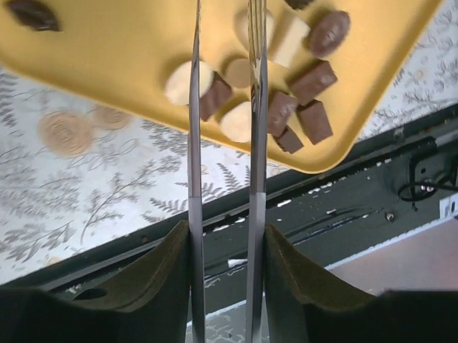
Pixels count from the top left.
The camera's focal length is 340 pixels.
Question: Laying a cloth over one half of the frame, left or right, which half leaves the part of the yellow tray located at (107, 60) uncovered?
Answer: right

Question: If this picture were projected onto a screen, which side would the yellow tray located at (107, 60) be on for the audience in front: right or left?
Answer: left

